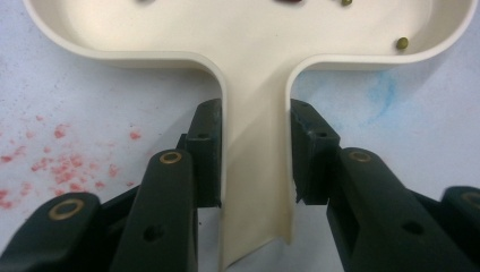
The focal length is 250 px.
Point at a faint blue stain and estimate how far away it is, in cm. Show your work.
Pixel: (382, 93)
Edge pixels: (366, 97), (394, 99)
Span in the image = √((394 - 366)² + (99 - 97)²) = 28 px
Real span ≈ 1.3 cm
Distance from the camera = focal length × real span / span in the image = 250 × 1.3 / 28 = 11.6 cm
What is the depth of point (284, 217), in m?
0.098
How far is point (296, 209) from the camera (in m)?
0.103
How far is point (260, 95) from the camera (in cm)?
10.3
